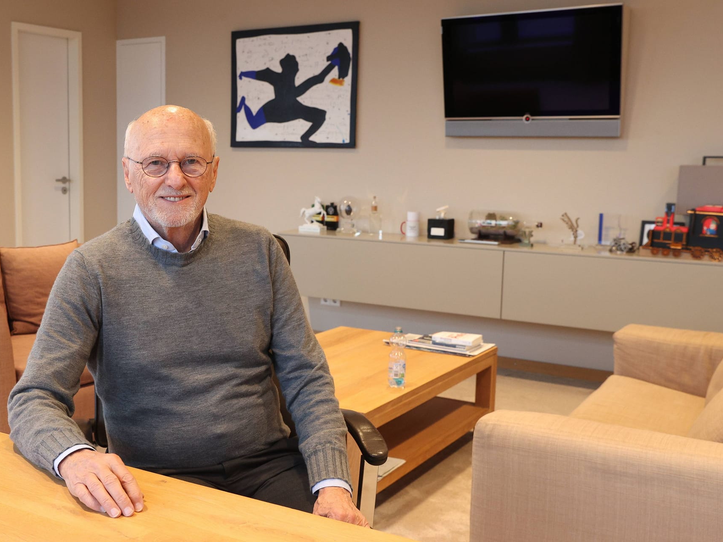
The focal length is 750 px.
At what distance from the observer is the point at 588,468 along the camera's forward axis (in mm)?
1607

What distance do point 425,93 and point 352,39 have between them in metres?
0.64

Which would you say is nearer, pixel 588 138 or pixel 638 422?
pixel 638 422

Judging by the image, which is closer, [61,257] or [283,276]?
[283,276]

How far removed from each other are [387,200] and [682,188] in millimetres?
1809

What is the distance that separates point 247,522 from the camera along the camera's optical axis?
106 cm

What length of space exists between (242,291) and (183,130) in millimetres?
372

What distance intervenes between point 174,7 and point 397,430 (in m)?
4.05

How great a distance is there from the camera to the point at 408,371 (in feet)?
9.42

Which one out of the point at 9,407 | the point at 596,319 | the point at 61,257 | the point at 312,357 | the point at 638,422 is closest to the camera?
the point at 9,407

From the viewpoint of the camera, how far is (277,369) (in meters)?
1.75

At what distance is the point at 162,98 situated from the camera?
230 inches

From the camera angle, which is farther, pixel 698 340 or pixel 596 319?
pixel 596 319

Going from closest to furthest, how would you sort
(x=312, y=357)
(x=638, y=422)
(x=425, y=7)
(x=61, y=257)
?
(x=312, y=357) → (x=638, y=422) → (x=61, y=257) → (x=425, y=7)

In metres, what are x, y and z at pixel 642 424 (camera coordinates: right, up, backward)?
(0.87, -0.47, -2.32)

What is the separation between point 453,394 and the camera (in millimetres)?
3975

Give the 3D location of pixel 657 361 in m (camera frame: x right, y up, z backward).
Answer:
(1.10, -0.34, -2.81)

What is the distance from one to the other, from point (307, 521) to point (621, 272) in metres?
3.17

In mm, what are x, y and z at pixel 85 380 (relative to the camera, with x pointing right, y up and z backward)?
(-1090, -432, -2957)

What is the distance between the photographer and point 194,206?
5.36 feet

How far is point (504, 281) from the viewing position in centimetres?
418

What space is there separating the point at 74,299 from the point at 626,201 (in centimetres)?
347

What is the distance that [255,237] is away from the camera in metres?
1.75
